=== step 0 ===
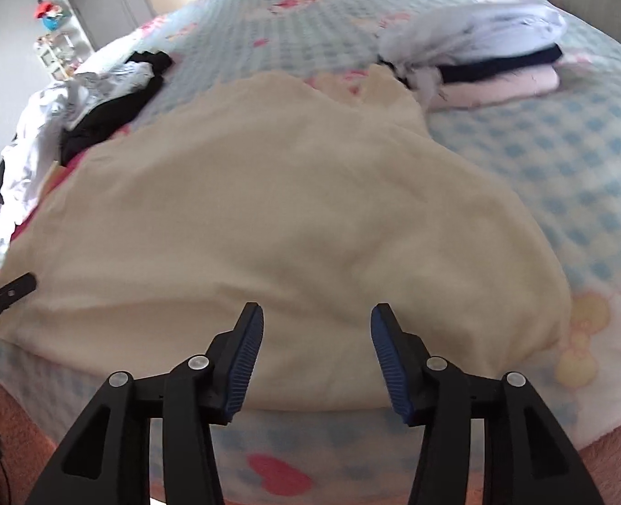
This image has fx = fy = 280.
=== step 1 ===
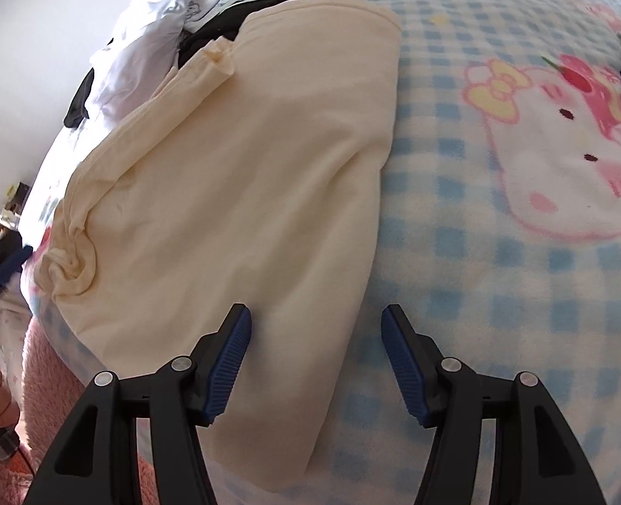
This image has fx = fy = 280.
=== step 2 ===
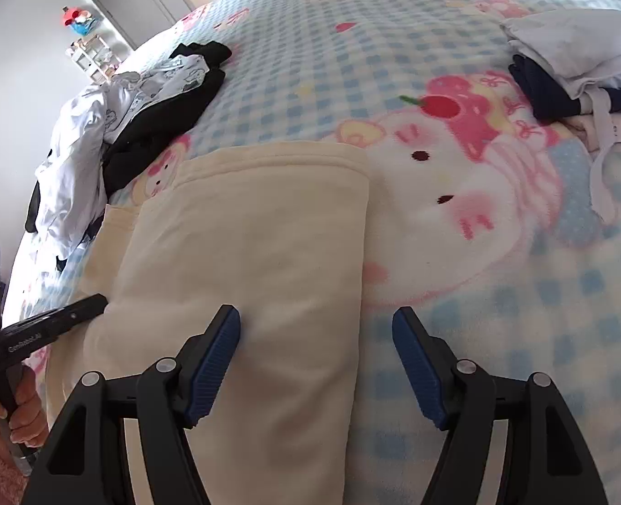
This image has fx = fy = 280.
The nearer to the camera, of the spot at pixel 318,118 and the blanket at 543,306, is the blanket at 543,306.
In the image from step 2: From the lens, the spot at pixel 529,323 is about 0.096 metres away.
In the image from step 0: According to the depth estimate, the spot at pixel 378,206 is 0.143 metres from the camera.
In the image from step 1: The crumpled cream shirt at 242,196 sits 0.140 metres from the camera.
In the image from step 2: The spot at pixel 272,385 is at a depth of 0.120 metres.
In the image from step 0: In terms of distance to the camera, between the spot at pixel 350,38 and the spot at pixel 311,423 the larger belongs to the spot at pixel 350,38.
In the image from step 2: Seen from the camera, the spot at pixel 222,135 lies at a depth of 0.272 metres.
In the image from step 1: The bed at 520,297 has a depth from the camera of 0.096 metres.
